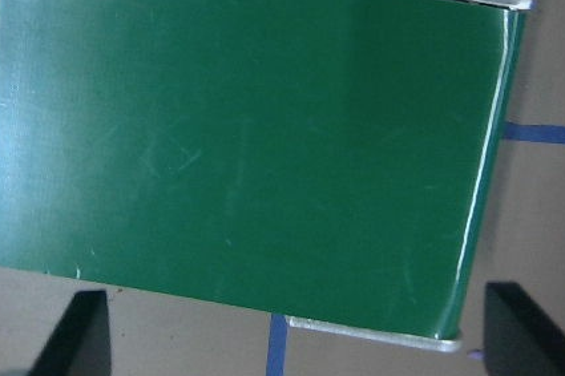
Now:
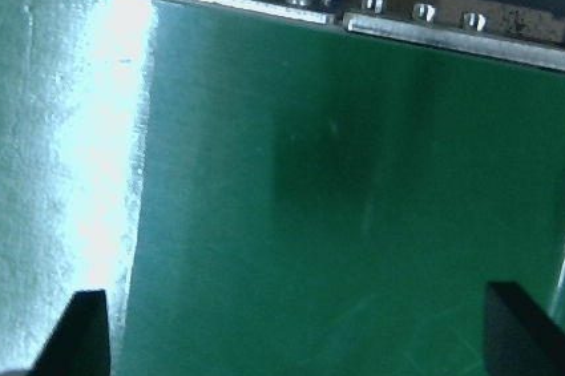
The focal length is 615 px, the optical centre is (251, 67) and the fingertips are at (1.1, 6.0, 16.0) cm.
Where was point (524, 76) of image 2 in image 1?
[461, 8]
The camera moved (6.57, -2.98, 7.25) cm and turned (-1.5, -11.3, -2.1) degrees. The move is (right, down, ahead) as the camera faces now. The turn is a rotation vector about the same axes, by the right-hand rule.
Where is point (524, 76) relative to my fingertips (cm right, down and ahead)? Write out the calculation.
Match in image 1: (461, 8)
Lens distortion: small
Corrected for the turn = (461, 8) rotated by (1.5, 11.3, 2.1) degrees = (612, -4)
Shift in x = 612 - 524 = 88 px
Pixels from centre = 612 - 251 = 361 px
Depth = (focal length · move right - pixels from centre · move ahead) / shift = (615 · 6.57 - 361 · 7.25) / 88 = (4040.55 - 2617.25) / 88 = 1423.3 / 88 = 16.2 cm
Right of the camera = (x - centre x) · depth / focal length = (524 - 251) · 16.2 / 615 = 7.2 cm
Down from the camera = (y - centre y) · depth / focal length = (76 - 67) · 16.2 / 615 = 0.2 cm
Offset = (right, down, depth) - fingertips = (7.2, 0.2, 16.2) - (1.1, 6.0, 16.0) = (6.1, -5.8, 0.2) cm
Between the fingers? no
